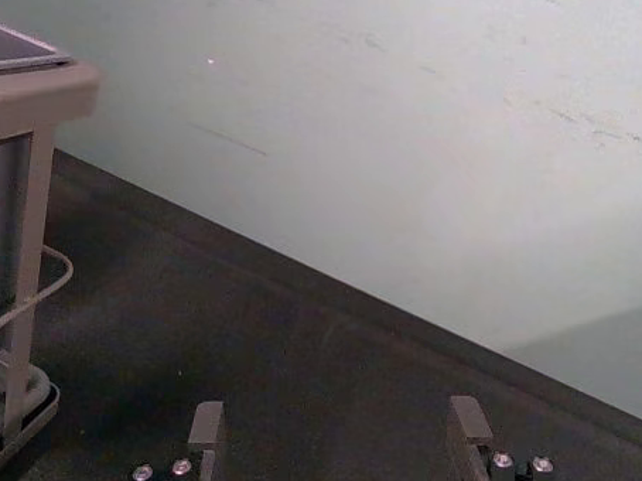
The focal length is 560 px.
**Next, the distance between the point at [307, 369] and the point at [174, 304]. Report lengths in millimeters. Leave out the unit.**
88

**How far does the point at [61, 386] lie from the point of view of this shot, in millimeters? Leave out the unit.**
267

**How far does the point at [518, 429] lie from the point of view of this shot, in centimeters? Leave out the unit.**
35.2

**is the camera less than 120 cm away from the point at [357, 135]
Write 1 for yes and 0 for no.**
1

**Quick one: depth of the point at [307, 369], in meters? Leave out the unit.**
0.331

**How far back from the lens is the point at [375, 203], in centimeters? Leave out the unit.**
72.5

